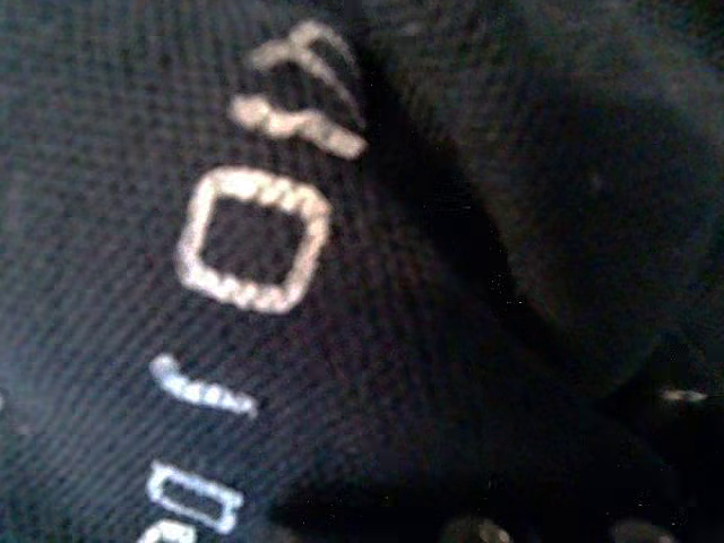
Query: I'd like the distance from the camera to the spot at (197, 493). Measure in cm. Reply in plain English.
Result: From the viewpoint of this photo, the spot at (197, 493) is 6.3cm away.
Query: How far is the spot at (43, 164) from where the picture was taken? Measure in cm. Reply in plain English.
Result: The spot at (43, 164) has a depth from the camera of 5.8cm.
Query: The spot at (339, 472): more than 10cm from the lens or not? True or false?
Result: False.
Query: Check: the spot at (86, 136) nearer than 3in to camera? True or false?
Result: True.
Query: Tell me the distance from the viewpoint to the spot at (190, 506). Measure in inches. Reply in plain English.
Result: Looking through the camera, the spot at (190, 506) is about 2.5in away.
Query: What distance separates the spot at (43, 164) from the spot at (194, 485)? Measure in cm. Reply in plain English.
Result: The spot at (43, 164) and the spot at (194, 485) sit about 4.7cm from each other.
